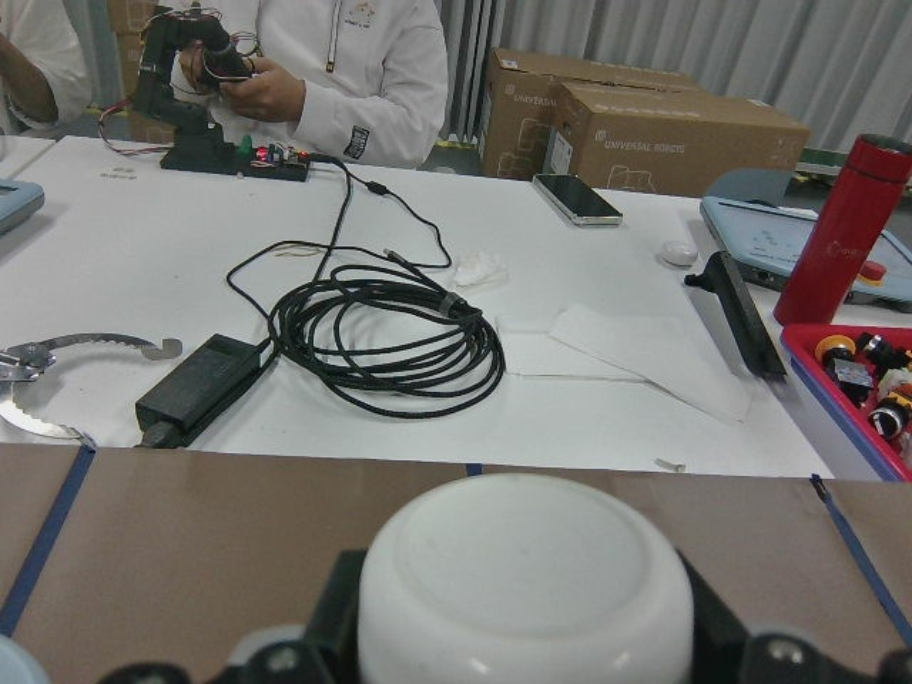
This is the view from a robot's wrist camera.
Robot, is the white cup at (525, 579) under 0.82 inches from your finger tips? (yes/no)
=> No
